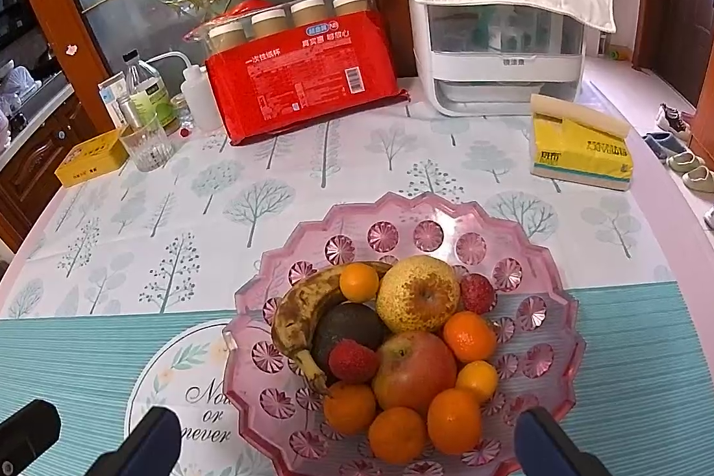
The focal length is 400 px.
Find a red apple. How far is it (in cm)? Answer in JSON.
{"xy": [416, 361], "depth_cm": 28.1}
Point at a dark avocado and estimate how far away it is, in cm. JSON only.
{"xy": [358, 323], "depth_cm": 31.6}
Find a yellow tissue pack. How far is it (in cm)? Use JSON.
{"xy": [578, 144], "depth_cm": 40.5}
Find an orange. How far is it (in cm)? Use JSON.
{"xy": [394, 434], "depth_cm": 25.4}
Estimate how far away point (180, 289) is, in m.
0.449
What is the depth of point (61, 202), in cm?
66.7
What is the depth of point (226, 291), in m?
0.433
